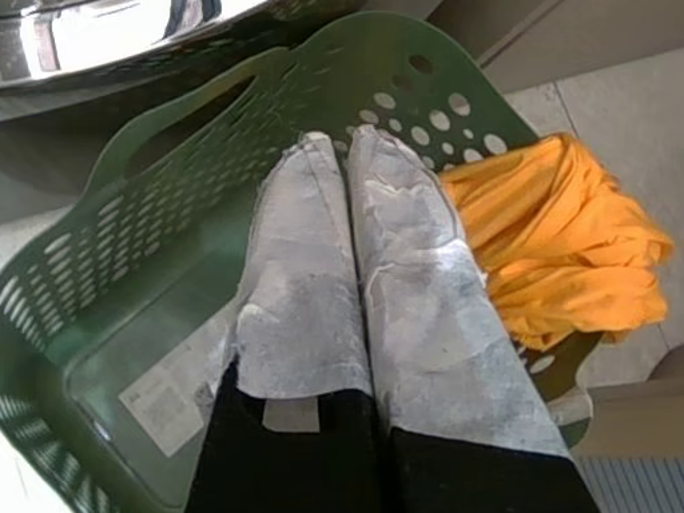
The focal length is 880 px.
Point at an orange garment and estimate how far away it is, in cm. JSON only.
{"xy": [556, 239], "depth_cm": 57.6}
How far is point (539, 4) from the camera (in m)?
0.692
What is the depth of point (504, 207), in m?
0.605
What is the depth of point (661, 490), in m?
0.598
